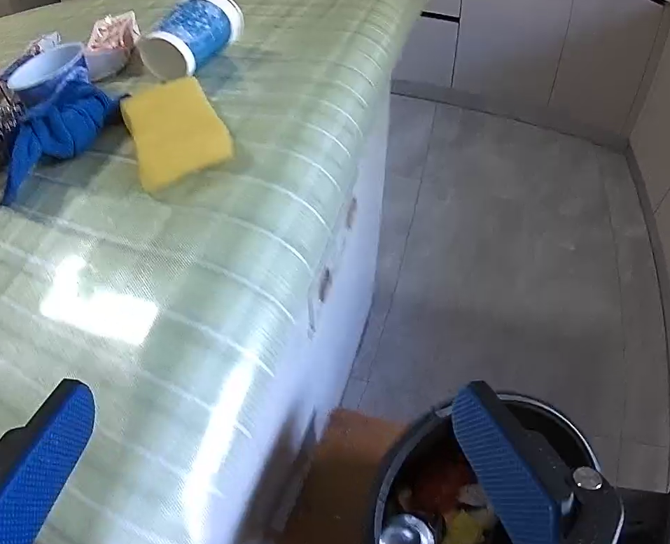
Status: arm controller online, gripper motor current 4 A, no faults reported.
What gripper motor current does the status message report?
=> The reported gripper motor current is 4 A.
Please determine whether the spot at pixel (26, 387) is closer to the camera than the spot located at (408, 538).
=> yes
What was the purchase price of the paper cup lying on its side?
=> The price of the paper cup cannot be determined from the photo.
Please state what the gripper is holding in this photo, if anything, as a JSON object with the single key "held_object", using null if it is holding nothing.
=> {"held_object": null}
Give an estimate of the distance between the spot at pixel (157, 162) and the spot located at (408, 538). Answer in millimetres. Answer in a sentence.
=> I get 418 mm.
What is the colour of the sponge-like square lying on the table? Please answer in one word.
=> Yellow
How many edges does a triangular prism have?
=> A triangular prism has nine edges.
